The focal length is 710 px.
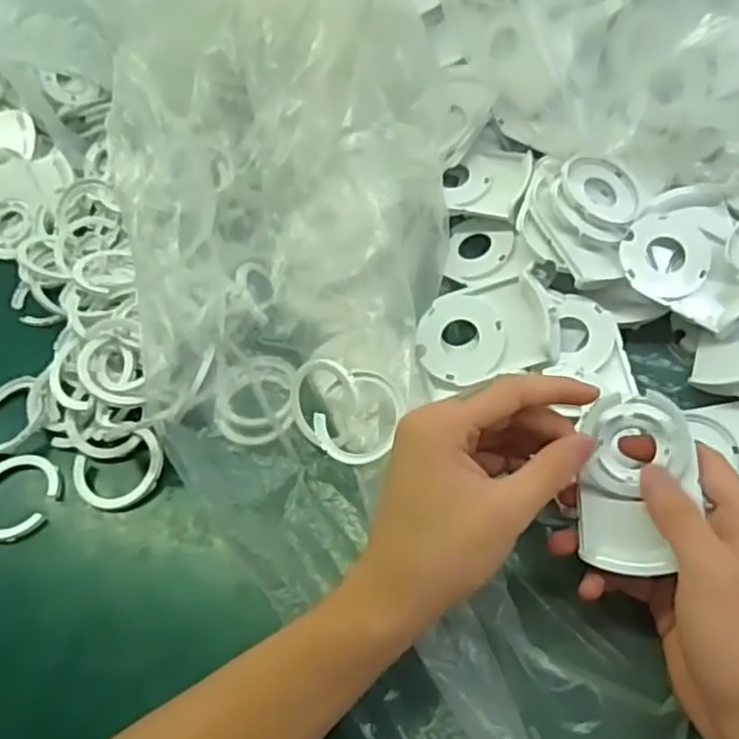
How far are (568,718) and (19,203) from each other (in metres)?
0.519

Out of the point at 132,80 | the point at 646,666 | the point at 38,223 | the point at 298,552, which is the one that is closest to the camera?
the point at 646,666

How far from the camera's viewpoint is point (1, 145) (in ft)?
1.932

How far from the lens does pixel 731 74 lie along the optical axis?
1.455 feet

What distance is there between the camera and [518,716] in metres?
0.319

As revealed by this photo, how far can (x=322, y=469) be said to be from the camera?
41.6cm

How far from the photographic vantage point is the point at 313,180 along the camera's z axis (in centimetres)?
45.1

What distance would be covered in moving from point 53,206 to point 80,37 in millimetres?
133

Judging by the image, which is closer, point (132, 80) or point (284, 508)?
point (284, 508)

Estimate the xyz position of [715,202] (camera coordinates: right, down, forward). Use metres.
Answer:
(0.217, -0.104, 0.416)

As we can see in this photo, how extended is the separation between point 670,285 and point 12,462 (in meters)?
0.408

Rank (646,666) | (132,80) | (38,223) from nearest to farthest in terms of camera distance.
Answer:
(646,666)
(132,80)
(38,223)

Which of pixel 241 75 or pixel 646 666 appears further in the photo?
pixel 241 75

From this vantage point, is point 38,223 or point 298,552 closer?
point 298,552

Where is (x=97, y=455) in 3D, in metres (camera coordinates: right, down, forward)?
(-0.159, 0.050, 0.446)

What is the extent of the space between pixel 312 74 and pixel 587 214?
0.194 m

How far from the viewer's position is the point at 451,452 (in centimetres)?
30.3

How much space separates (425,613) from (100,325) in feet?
0.892

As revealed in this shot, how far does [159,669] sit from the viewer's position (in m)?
0.387

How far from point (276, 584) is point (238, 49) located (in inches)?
12.72

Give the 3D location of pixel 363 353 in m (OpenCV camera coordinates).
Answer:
(-0.001, -0.010, 0.403)

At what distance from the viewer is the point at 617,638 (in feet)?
1.102

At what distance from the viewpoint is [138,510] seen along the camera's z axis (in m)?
0.426
